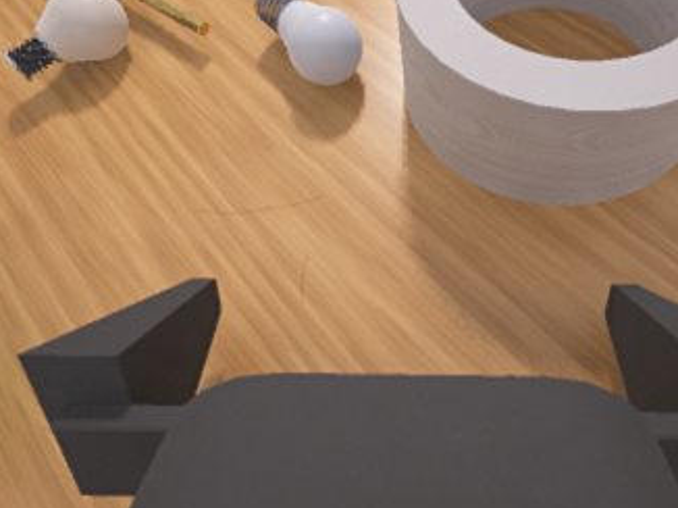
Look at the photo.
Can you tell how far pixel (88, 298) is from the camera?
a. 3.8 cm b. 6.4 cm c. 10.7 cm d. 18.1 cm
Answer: d. 18.1 cm
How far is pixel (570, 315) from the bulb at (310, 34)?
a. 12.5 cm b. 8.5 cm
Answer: a. 12.5 cm
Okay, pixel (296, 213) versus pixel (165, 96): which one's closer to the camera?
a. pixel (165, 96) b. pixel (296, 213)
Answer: b. pixel (296, 213)
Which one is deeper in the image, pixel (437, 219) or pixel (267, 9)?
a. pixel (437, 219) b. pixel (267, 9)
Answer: b. pixel (267, 9)
